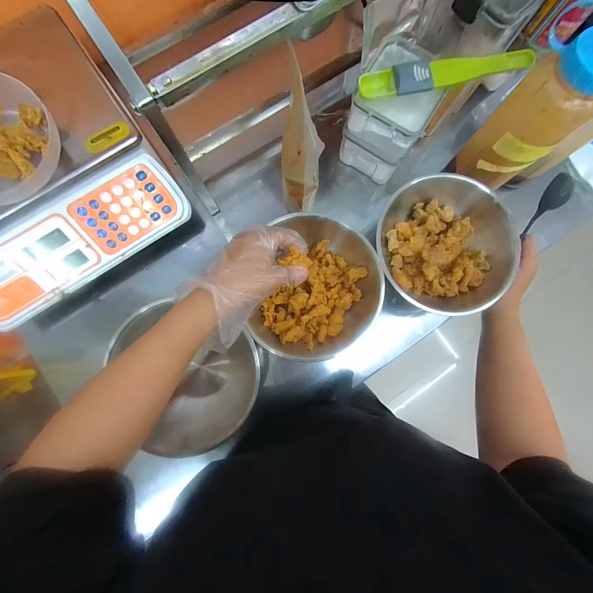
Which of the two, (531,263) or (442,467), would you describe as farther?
(531,263)

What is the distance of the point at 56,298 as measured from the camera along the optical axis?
0.400 metres

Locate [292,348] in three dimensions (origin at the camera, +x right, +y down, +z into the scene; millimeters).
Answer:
(-6, 76, 400)

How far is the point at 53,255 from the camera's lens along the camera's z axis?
0.383 metres

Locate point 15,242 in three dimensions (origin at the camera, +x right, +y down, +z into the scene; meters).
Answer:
(-0.363, -0.070, 0.360)

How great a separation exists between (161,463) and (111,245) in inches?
12.58

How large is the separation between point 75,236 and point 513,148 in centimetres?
58.2

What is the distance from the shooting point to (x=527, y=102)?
1.019ft

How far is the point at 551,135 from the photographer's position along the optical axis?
0.312m

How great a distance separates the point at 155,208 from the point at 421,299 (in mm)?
425

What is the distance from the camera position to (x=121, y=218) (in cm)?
39.6

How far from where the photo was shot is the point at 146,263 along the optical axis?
56.9 centimetres

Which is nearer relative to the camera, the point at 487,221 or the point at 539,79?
the point at 539,79

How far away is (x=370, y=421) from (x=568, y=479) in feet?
0.669

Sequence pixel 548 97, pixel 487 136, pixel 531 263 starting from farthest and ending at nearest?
pixel 531 263, pixel 487 136, pixel 548 97

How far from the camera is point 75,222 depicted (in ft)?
1.244

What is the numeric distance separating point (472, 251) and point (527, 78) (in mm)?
206

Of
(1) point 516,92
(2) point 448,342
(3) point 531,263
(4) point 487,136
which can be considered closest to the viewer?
(1) point 516,92

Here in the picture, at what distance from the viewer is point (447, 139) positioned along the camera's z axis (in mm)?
574

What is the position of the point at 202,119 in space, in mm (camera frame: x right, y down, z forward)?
(-173, -325, 517)

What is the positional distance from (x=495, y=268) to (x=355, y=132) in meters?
0.286

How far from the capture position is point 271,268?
32.8 cm

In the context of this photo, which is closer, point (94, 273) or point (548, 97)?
point (548, 97)
